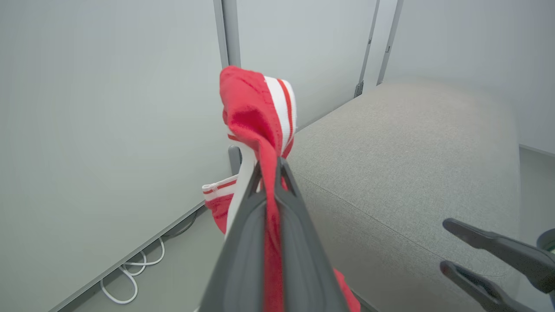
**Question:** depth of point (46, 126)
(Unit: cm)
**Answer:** Around 37.6 cm.

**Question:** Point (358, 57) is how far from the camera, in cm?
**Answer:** I'd estimate 136.4 cm.

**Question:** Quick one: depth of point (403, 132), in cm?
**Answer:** About 58.6 cm.

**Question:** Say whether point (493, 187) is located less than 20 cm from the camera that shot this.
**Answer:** no

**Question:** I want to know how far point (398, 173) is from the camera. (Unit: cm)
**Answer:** Its depth is about 45.7 cm.

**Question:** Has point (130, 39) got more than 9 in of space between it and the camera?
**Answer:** yes

